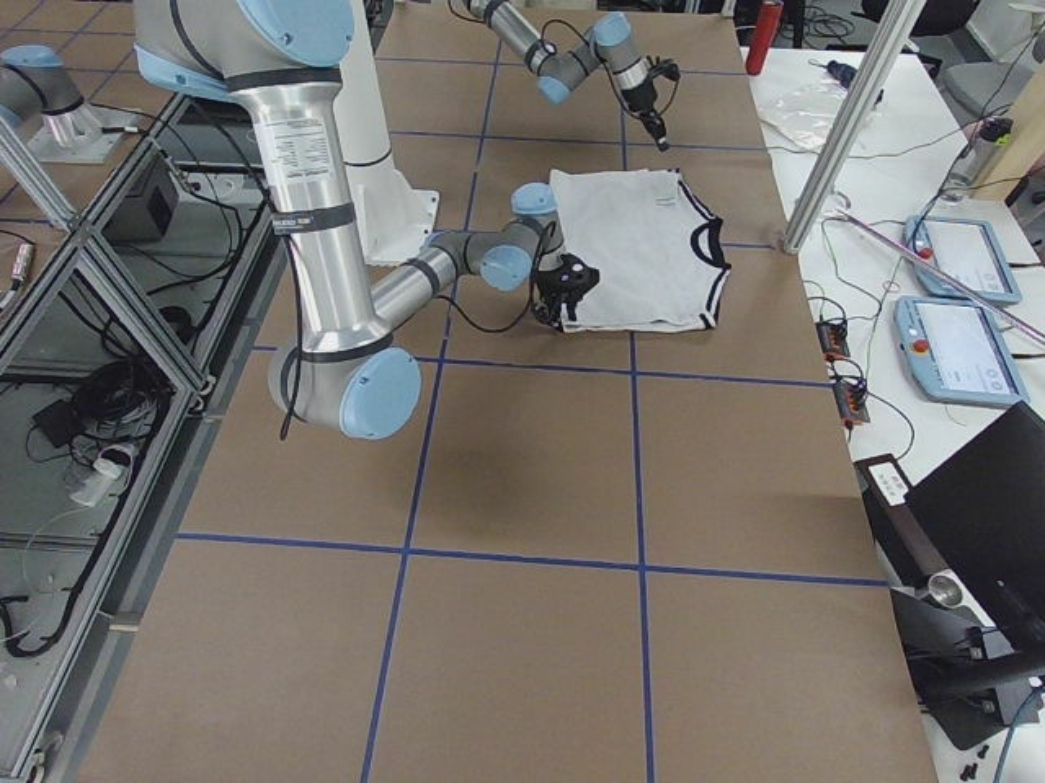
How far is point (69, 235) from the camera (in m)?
1.519
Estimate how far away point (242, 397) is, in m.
1.196
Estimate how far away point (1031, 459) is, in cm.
78.1
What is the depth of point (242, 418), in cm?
117.0
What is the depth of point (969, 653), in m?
0.983
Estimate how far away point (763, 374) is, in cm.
123.7
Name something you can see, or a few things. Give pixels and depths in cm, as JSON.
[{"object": "red cylinder bottle", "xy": [766, 28], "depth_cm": 198.1}, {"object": "black laptop", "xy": [983, 509], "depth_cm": 86.6}, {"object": "clear plastic sheet", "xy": [807, 110], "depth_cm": 197.2}, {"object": "aluminium frame post", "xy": [897, 26], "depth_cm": 101.4}, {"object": "steel cup", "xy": [946, 588], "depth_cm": 105.3}]
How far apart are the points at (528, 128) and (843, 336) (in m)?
1.021
